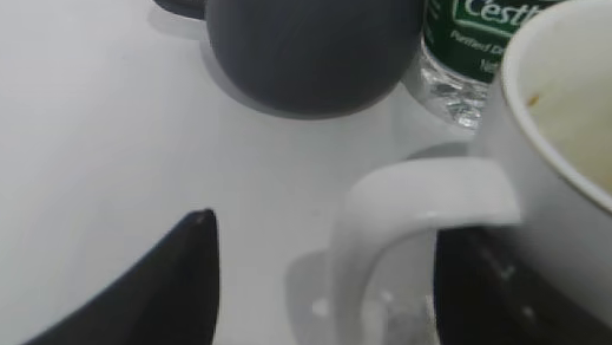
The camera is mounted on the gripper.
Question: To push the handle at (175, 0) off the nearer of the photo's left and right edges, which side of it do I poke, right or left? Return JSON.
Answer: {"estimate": "right"}

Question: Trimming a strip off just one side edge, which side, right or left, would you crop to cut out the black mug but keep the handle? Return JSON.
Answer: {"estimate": "right"}

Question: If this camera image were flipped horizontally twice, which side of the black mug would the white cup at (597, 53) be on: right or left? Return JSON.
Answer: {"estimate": "right"}

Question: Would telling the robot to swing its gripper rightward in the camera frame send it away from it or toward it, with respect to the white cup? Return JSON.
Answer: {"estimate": "toward it"}

